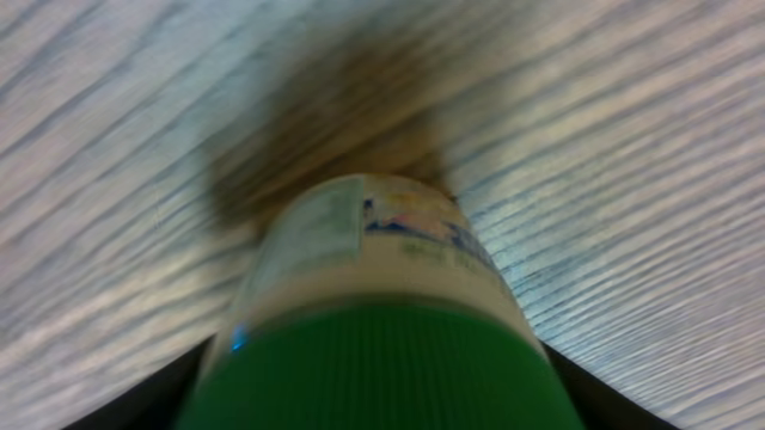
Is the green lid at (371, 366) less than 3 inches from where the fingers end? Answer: yes
